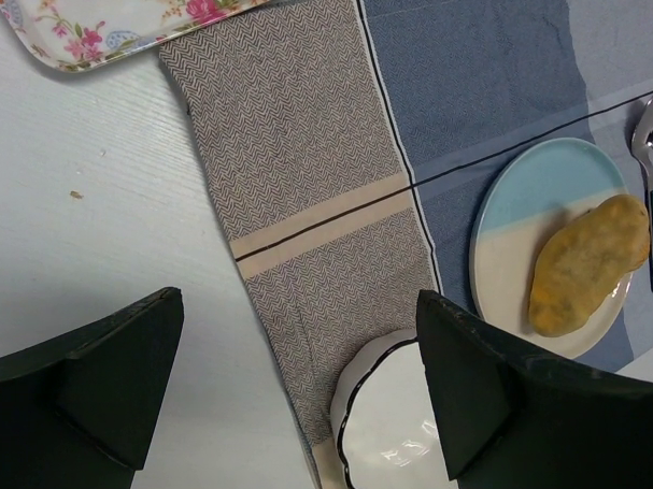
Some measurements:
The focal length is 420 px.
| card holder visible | Nope |
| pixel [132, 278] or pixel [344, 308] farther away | Pixel [344, 308] |
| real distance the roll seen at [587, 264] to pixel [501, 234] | 7.0cm |
